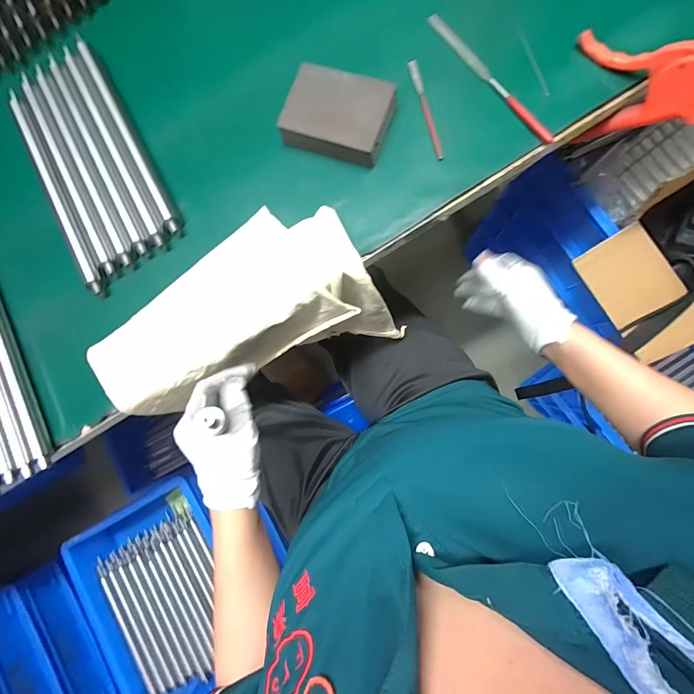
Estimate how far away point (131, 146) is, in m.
0.344
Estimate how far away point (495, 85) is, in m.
0.304
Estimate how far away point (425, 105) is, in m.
0.316
